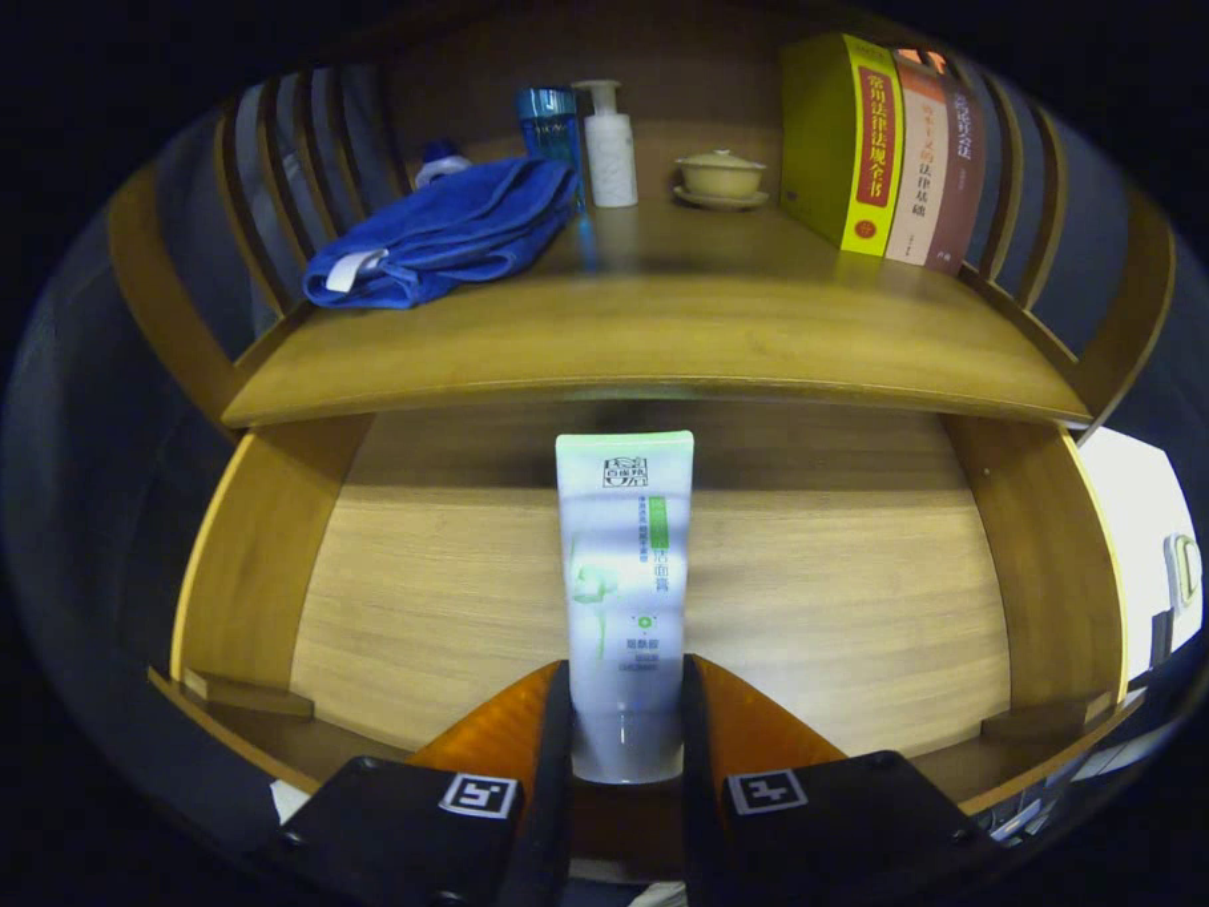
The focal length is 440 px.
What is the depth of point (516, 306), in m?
0.212
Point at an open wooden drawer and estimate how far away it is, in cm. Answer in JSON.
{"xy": [830, 587], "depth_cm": 24.7}
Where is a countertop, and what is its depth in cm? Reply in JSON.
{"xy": [671, 333], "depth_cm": 18.5}
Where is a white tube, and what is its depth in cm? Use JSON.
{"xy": [623, 587], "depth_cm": 12.1}
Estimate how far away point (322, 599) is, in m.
0.262
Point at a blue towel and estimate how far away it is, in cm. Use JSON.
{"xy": [444, 234], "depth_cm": 19.8}
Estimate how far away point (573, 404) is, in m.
0.331
